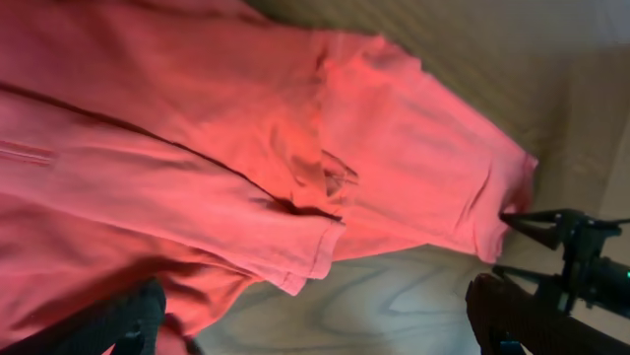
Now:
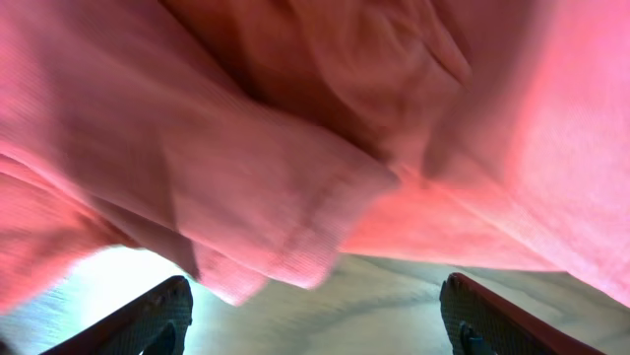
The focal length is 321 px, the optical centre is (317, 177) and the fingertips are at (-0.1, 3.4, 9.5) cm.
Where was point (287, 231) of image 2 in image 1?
[312, 257]
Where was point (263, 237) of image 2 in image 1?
[305, 261]
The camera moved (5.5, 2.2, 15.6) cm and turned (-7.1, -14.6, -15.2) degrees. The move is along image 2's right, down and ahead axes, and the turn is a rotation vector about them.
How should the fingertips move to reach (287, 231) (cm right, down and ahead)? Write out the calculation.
In image 1: (312, 257)
Lens distortion: small
With the camera's turn undone = (312, 257) rotated by (7.1, 14.6, 15.2) degrees = (378, 224)
Shift in x = 378 - 287 = 91 px
Pixels from centre = 378 - 317 = 61 px
Depth = (focal length · move right - pixels from centre · move ahead) / shift = (321 · 5.5 - 61 · 15.6) / 91 = (1765.5 - 951.6) / 91 = 813.9 / 91 = 8.9 cm
Right of the camera = (x - centre x) · depth / focal length = (287 - 317) · 8.9 / 321 = -0.8 cm
Down from the camera = (y - centre y) · depth / focal length = (231 - 177) · 8.9 / 321 = 1.5 cm
From the fingertips = (right, down, depth) - fingertips = (-0.8, 1.5, 8.9) - (-0.1, 3.4, 9.5) = (-0.7, -1.9, -0.6) cm
Would closing now pinch that exact spot? no
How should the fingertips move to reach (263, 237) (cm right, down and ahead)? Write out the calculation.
In image 1: (305, 261)
Lens distortion: small
With the camera's turn undone = (305, 261) rotated by (7.1, 14.6, 15.2) degrees = (370, 226)
Shift in x = 370 - 263 = 107 px
Pixels from centre = 370 - 317 = 53 px
Depth = (focal length · move right - pixels from centre · move ahead) / shift = (321 · 5.5 - 53 · 15.6) / 107 = (1765.5 - 826.8) / 107 = 938.7 / 107 = 8.8 cm
Right of the camera = (x - centre x) · depth / focal length = (263 - 317) · 8.8 / 321 = -1.5 cm
Down from the camera = (y - centre y) · depth / focal length = (237 - 177) · 8.8 / 321 = 1.6 cm
From the fingertips = (right, down, depth) - fingertips = (-1.5, 1.6, 8.8) - (-0.1, 3.4, 9.5) = (-1.4, -1.8, -0.7) cm
Would closing now pinch that exact spot? no
